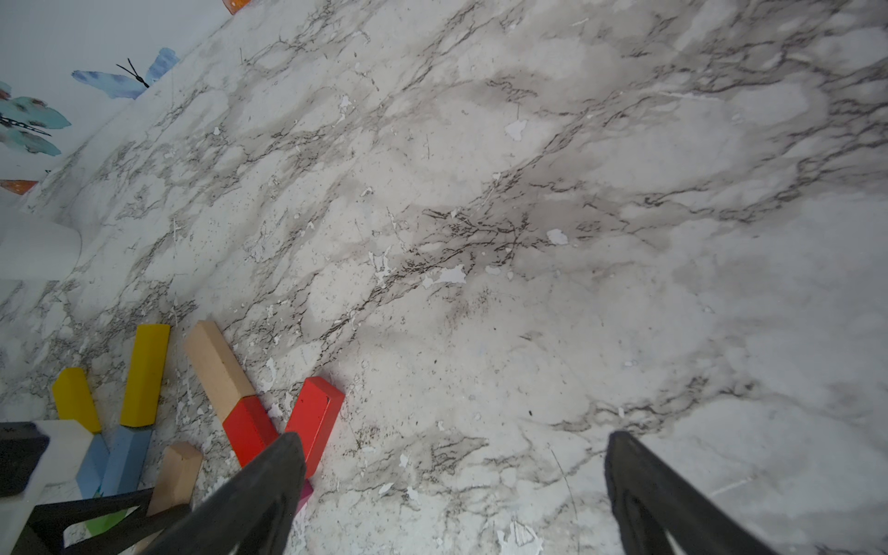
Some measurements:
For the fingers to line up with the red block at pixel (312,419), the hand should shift 97 mm left.
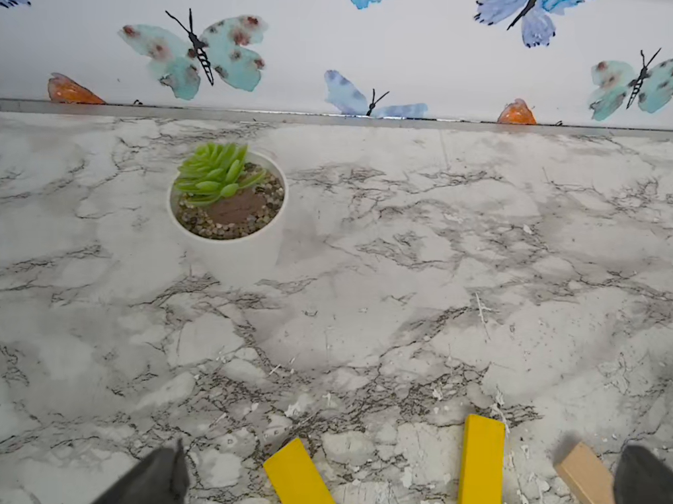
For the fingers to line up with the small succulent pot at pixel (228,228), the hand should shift 125 mm left.
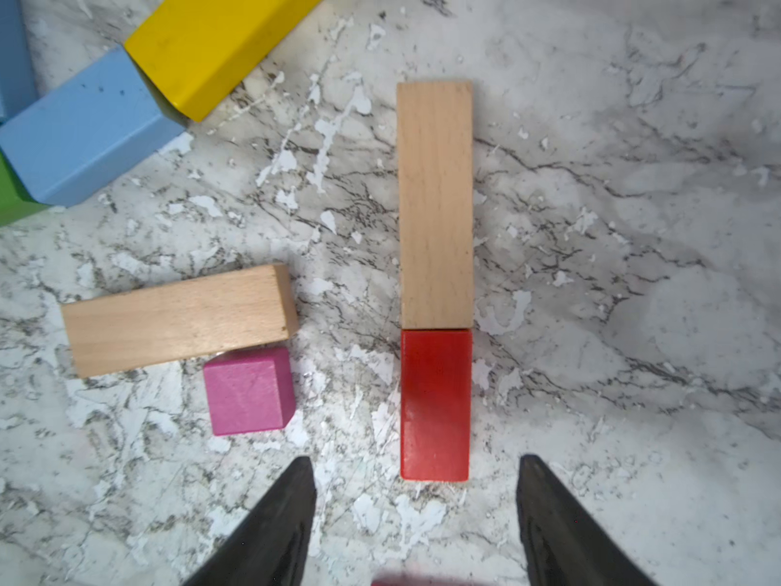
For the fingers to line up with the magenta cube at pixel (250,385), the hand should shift 65 mm left.
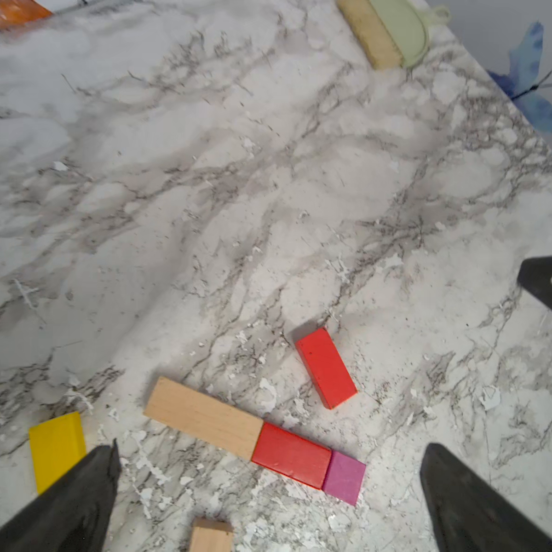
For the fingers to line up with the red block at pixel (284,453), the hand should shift 17 mm right.
